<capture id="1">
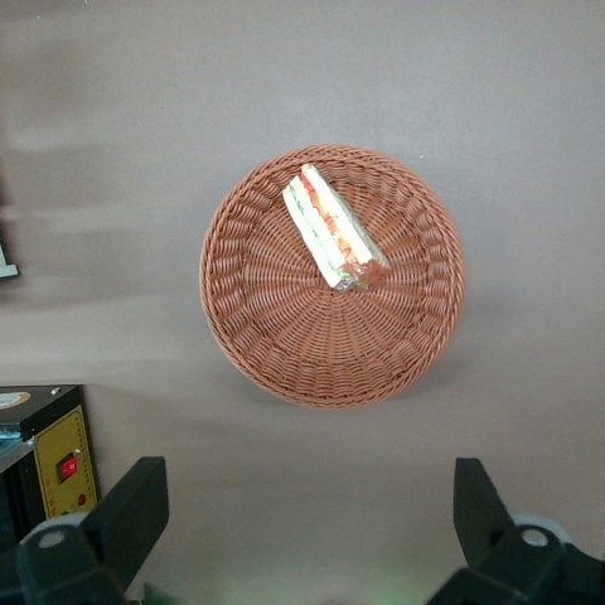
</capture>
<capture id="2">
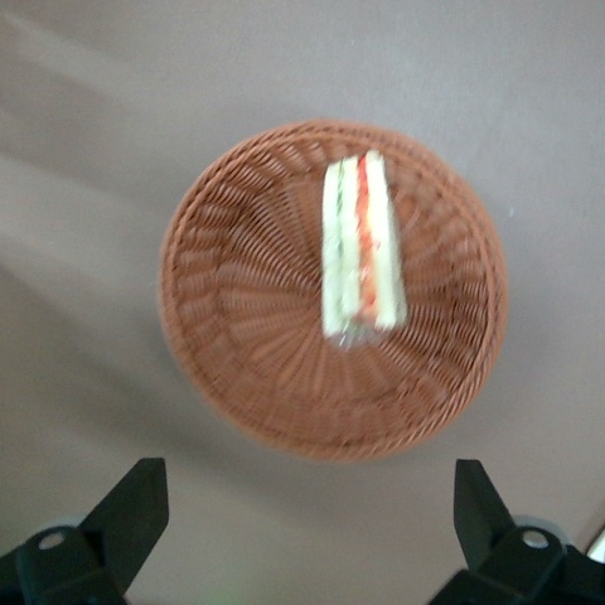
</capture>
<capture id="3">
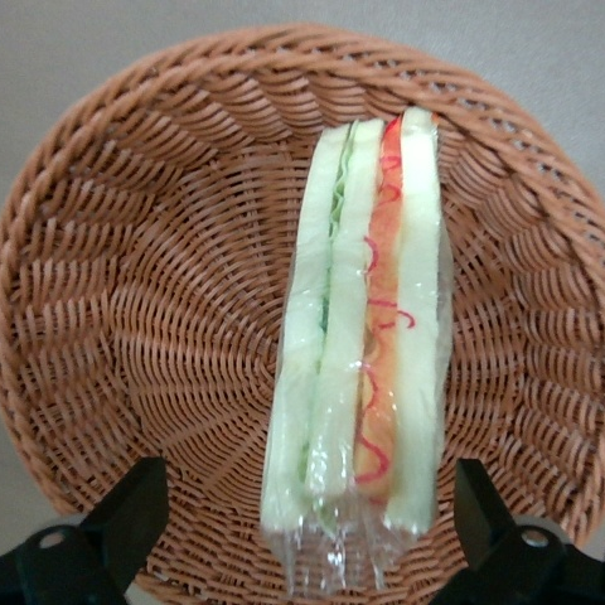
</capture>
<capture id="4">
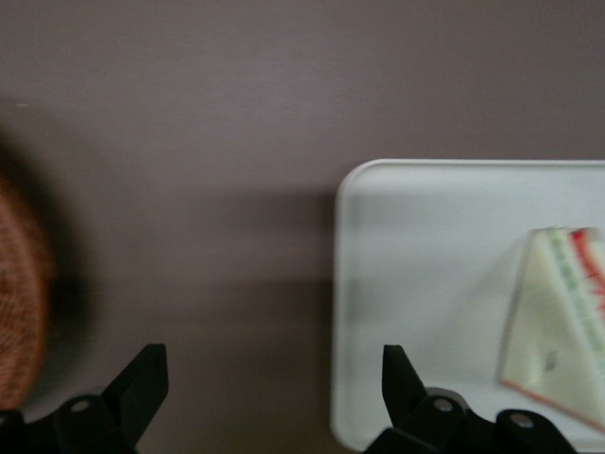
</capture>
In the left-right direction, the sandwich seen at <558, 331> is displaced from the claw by 218 mm to the right.
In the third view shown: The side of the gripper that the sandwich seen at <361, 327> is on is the right.
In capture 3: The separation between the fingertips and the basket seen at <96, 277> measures 157 mm.
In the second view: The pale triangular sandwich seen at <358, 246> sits 205 mm from the gripper's fingertips.
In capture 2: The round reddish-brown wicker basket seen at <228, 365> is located 312 mm from the end effector's fingertips.
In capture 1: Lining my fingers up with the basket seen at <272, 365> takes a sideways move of 78 mm to the left.
